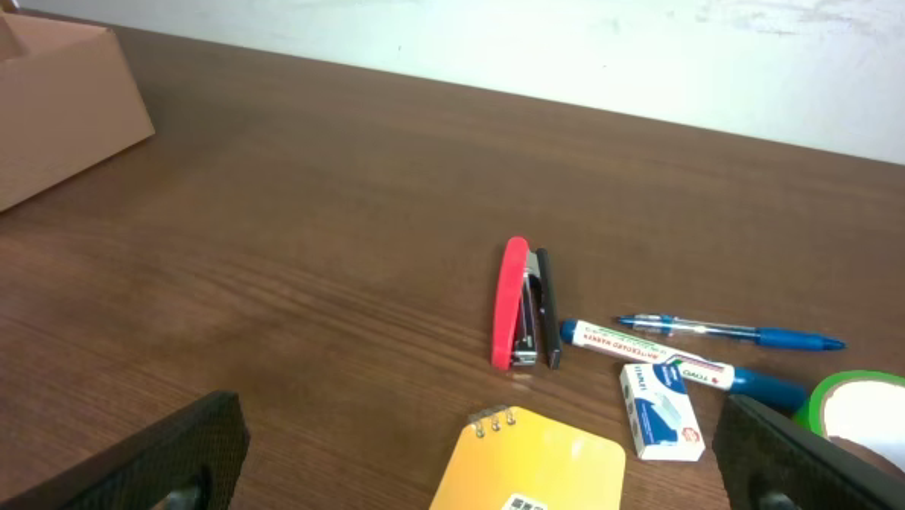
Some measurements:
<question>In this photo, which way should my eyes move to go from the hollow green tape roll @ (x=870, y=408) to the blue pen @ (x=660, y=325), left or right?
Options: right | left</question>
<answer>left</answer>
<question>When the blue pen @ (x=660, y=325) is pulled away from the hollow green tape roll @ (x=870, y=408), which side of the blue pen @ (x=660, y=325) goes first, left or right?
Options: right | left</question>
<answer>left</answer>
